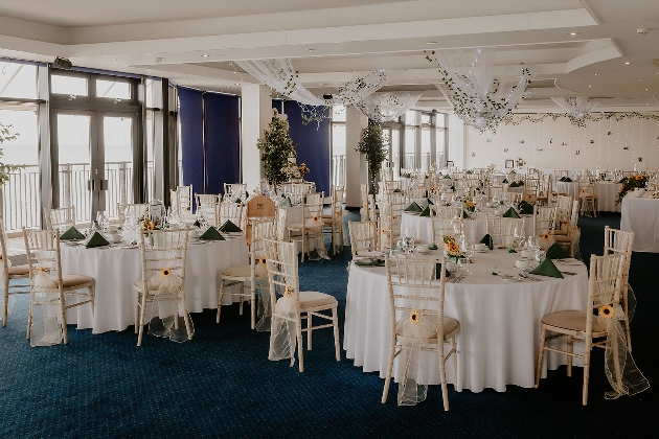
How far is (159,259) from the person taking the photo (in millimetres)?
6062

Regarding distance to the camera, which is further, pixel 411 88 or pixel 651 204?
pixel 411 88

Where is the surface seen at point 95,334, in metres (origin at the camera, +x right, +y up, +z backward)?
(-2.27, -1.12, -6.44)

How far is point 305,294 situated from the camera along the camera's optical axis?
226 inches

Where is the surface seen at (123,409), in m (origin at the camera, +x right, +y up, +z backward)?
(-1.43, -1.33, -4.63)

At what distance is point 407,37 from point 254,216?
11.5ft

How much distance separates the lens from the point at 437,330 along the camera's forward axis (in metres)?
4.58

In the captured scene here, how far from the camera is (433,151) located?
26625mm

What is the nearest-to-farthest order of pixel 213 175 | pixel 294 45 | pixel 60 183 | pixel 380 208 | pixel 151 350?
pixel 151 350 < pixel 294 45 < pixel 380 208 < pixel 60 183 < pixel 213 175

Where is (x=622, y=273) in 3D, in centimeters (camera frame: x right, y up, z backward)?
(254, -47, -574)

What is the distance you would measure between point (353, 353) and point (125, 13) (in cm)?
558

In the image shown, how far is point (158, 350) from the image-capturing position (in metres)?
5.95

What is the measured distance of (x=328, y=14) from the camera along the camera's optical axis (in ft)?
26.7

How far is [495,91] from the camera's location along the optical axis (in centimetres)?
1152

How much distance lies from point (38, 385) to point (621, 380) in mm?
4381

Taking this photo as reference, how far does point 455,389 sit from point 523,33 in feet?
14.5

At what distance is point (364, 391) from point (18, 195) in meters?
10.8

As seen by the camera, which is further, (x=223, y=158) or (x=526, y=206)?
(x=223, y=158)

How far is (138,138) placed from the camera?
13.1 meters

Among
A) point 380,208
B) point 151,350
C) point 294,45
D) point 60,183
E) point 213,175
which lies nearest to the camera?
point 151,350

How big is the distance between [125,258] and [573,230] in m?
6.38

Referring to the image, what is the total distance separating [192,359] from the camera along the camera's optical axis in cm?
572

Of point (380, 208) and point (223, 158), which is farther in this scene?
point (223, 158)
